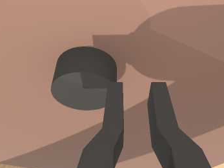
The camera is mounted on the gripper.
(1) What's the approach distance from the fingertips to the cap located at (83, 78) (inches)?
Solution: 0.5 inches
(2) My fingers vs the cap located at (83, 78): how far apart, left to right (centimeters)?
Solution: 2.9 centimeters to the left
